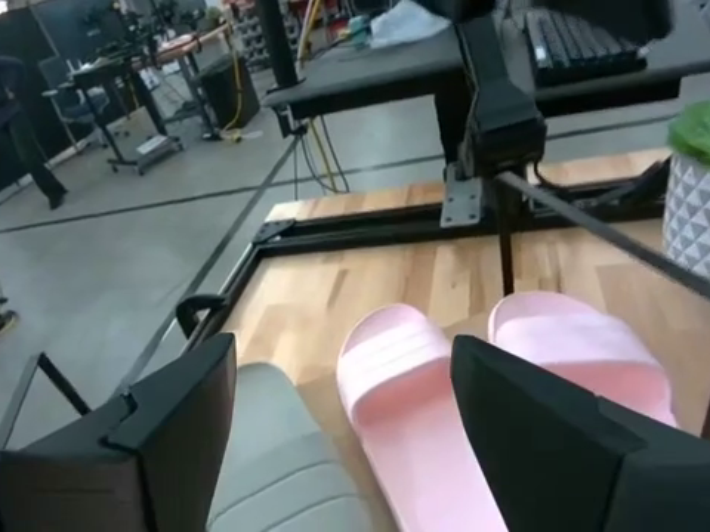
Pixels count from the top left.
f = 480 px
Quick check: fingertips to the pink slide seen at (549, 327), along the approach axis, how far?
[a] 22.1cm [b] 11.6cm
a
What's the along-axis gap between the gripper tips and the grey slide seen at (272, 452)?
[a] 19.7cm [b] 4.9cm [c] 39.4cm [d] 9.8cm
a
Distance and direction, both horizontal and vertical, from the gripper's aim to the grey slide seen at (272, 452)?
[a] left by 3.2cm, down by 19.8cm [b] right by 3.2cm, up by 19.8cm [c] right by 3.2cm, down by 19.8cm [d] left by 3.2cm, up by 19.8cm
a
